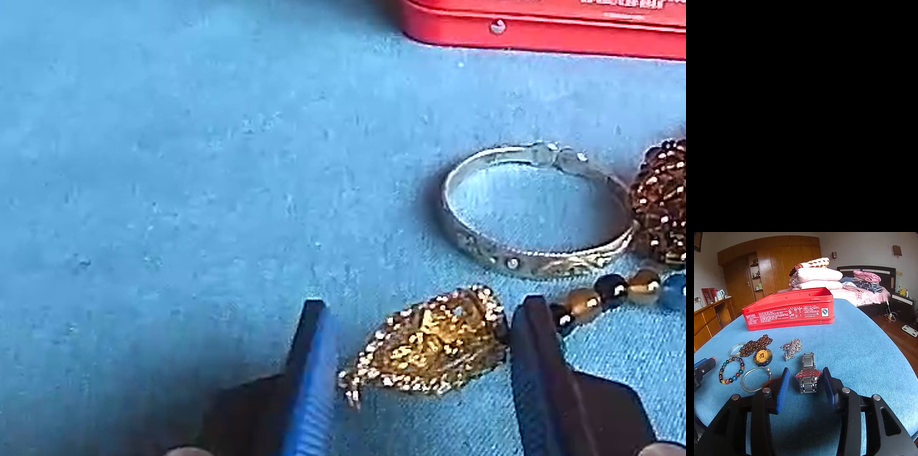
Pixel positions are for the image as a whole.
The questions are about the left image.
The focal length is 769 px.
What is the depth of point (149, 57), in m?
0.247
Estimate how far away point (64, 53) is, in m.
0.247
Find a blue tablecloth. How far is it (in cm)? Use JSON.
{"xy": [23, 149], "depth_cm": 19.7}
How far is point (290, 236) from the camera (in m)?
0.175
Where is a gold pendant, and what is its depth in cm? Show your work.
Pixel: (424, 350)
Opposite edges: (407, 306), (439, 395)
Size in pixels = √((439 − 407)² + (395 − 306)²) = 95 px
Physical size ≈ 1.6 cm
Depth = focal length × physical size / size in pixels = 769 × 1.6 / 95 = 13.0 cm
